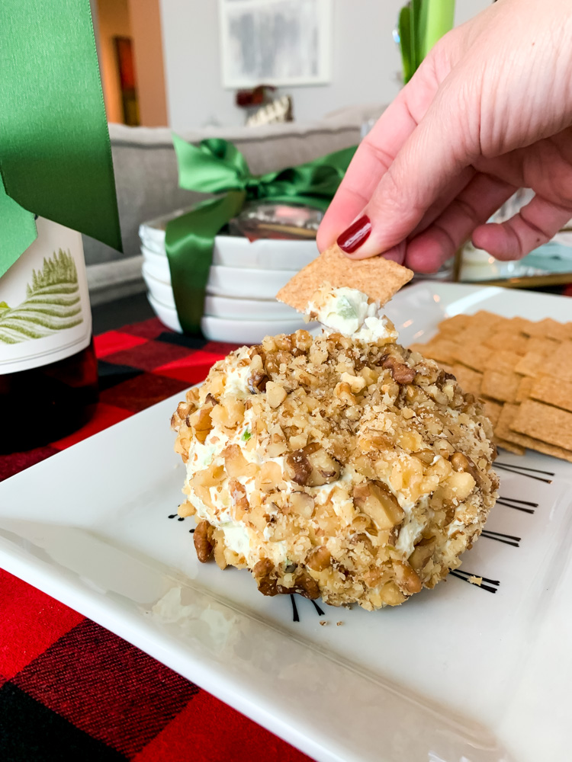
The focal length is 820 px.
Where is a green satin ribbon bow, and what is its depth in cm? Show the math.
Pixel: (216, 212)
Endpoints: (169, 263), (355, 147)
Apparent span = √((355 − 169)² + (263 − 147)²) = 219 px
True span ≈ 12.8 cm
Depth = focal length × true span / apparent span = 820 × 12.8 / 219 = 47.9 cm
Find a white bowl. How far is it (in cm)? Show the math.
Pixel: (249, 252)
Endpoints: (141, 248), (316, 255)
Apparent span = √((316 − 141)² + (255 − 248)²) = 175 px
True span ≈ 9.2 cm
Depth = focal length × true span / apparent span = 820 × 9.2 / 175 = 43.1 cm
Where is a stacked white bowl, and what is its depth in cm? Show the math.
Pixel: (230, 284)
Endpoints: (143, 273), (302, 318)
Apparent span = √((302 − 143)² + (318 − 273)²) = 165 px
True span ≈ 8.9 cm
Depth = focal length × true span / apparent span = 820 × 8.9 / 165 = 44.2 cm
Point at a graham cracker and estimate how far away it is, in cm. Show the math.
Pixel: (345, 276)
Endpoints: (277, 292), (410, 271)
Apparent span = √((410 − 277)² + (292 − 271)²) = 135 px
True span ≈ 5.2 cm
Depth = focal length × true span / apparent span = 820 × 5.2 / 135 = 31.6 cm
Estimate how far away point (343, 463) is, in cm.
26.3
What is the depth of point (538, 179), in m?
0.39
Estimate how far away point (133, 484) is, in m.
0.31
